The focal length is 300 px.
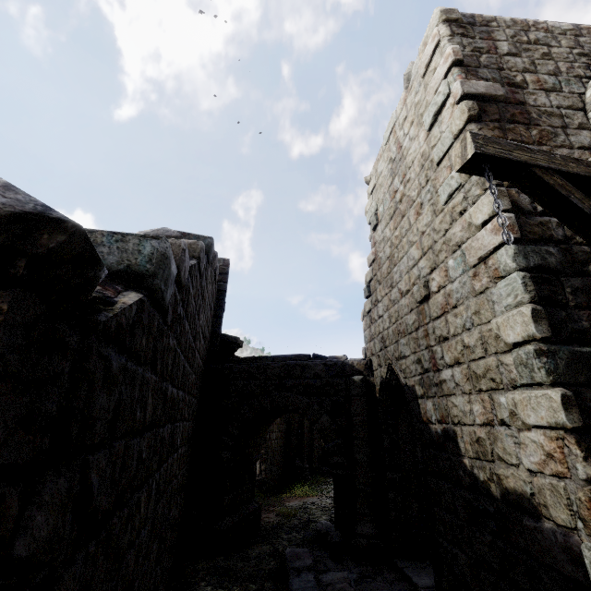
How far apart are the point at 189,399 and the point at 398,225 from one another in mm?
5946

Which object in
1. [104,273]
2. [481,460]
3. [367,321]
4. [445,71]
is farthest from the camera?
[367,321]

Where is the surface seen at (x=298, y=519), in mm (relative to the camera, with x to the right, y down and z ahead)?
(118, 8158, 10766)

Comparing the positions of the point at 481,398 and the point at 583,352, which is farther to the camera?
the point at 481,398

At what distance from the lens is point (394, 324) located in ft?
22.3

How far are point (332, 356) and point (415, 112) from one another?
20.6ft

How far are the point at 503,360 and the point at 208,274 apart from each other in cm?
579

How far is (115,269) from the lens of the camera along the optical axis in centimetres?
207

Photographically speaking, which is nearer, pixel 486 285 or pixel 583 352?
pixel 583 352

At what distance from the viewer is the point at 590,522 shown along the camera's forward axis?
253 cm

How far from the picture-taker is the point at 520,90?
4676 millimetres

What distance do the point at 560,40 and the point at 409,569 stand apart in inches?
404

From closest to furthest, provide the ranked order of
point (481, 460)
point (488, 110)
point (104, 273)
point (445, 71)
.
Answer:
point (104, 273), point (481, 460), point (488, 110), point (445, 71)

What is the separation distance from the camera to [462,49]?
4996mm

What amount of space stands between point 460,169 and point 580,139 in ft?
12.8

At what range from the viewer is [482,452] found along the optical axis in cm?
384

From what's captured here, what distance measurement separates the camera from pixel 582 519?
2588 mm

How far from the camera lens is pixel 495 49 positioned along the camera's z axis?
200 inches

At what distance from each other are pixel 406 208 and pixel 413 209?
1.08 feet

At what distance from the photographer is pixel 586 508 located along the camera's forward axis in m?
2.57

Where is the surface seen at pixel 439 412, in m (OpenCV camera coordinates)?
(2.37, 1.92, 4.87)

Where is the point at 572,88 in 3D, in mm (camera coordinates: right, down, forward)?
(4497, -3371, 4805)

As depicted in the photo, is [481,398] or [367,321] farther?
[367,321]
